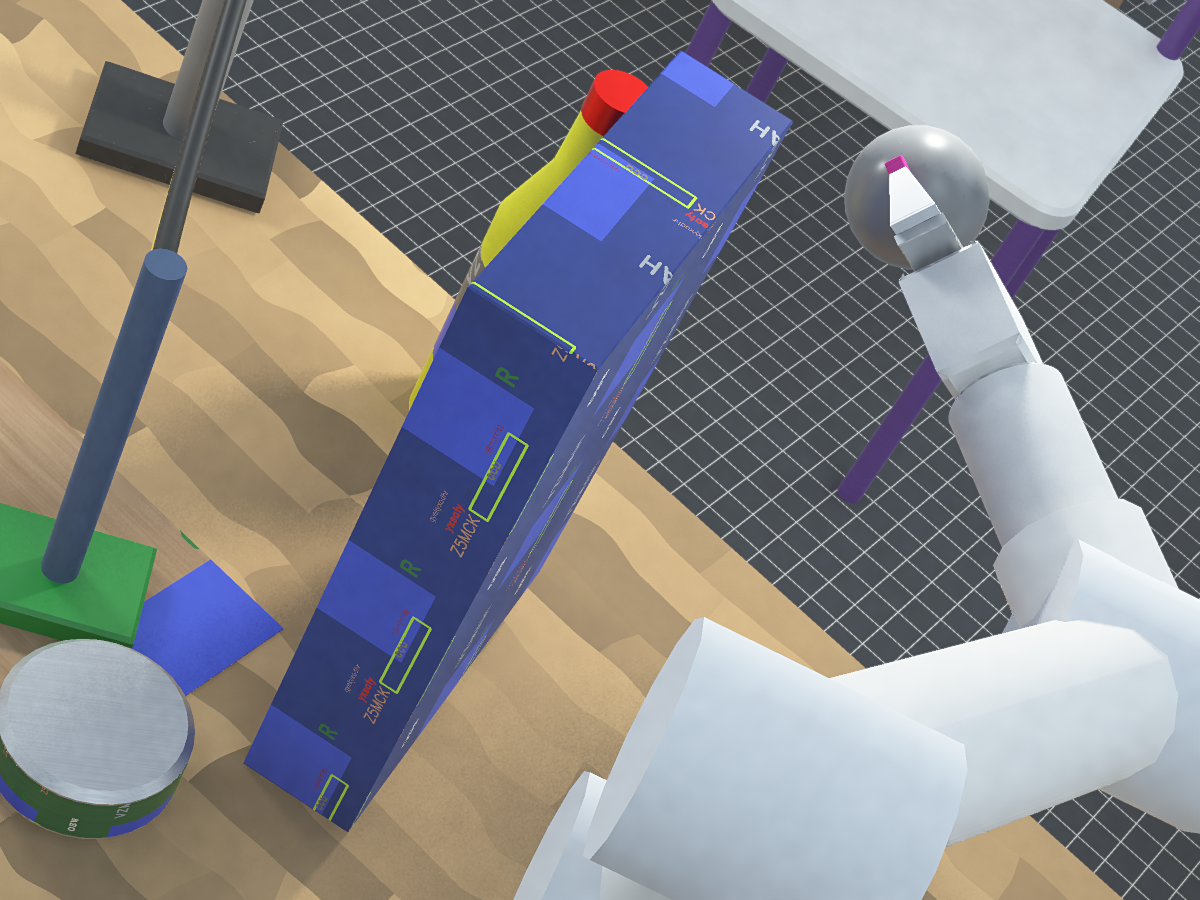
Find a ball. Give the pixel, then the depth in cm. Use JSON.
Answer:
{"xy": [932, 170], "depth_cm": 111.9}

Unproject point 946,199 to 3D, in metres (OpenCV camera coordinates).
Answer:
(0.156, -0.113, 1.120)

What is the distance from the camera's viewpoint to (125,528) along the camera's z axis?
1.172m

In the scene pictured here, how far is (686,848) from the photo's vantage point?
0.770 meters

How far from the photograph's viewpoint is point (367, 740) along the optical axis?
106.3cm

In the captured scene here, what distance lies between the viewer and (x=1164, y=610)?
98.5 cm

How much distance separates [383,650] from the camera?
1.027 meters

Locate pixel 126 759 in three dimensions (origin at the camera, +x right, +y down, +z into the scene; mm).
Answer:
(-199, 130, 1044)

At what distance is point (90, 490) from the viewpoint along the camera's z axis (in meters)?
1.073

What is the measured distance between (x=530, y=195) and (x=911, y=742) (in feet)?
1.547

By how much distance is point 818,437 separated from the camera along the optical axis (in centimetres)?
279.9

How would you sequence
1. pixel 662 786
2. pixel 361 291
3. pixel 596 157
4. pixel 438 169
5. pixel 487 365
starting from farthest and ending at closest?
pixel 438 169
pixel 361 291
pixel 596 157
pixel 487 365
pixel 662 786

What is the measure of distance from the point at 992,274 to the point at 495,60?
202.7 centimetres

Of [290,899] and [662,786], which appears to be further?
[290,899]

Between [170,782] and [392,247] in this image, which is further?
[392,247]

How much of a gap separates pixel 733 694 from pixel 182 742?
14.36 inches

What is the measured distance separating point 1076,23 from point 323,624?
1849 mm

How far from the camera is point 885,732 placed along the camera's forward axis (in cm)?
78.6
